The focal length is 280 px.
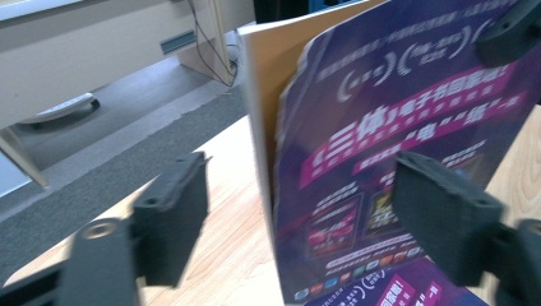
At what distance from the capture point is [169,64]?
2.14 meters

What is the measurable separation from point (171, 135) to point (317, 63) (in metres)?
1.50

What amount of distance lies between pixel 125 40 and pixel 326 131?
4.849 ft

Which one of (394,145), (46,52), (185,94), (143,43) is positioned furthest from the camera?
(185,94)

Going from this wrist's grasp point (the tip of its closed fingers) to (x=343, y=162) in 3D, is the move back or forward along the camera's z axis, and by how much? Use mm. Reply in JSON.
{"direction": "forward", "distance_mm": 26}

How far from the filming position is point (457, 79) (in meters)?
0.14

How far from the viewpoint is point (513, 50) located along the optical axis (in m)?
0.13

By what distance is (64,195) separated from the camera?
123.8cm

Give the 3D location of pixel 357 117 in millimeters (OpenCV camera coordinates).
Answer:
(40, -16, 127)

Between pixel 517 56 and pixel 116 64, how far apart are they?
59.78 inches

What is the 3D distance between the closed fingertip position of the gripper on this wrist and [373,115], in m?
0.05

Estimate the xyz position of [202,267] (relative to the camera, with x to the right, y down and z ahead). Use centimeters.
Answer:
(-8.5, 14.1, 34.1)

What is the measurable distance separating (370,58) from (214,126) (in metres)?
1.47

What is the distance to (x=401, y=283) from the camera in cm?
28.8

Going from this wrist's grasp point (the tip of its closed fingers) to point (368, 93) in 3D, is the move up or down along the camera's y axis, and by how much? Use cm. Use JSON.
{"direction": "up", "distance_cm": 3.4}

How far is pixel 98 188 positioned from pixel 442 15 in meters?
1.45

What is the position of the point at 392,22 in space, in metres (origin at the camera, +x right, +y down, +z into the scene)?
(0.047, -0.051, 0.108)

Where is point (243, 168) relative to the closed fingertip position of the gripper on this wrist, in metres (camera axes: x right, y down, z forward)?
(-0.056, 0.019, 0.346)

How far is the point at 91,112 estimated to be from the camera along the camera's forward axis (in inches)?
67.83

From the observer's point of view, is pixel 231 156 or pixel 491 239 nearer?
pixel 491 239

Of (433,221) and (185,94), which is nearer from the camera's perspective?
(433,221)

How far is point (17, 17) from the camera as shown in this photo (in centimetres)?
101.3

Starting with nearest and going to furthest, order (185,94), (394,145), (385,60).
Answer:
(385,60) < (394,145) < (185,94)

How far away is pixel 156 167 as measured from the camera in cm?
132.6

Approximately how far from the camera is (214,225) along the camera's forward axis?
38.5cm

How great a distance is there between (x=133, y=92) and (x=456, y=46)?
2052 mm
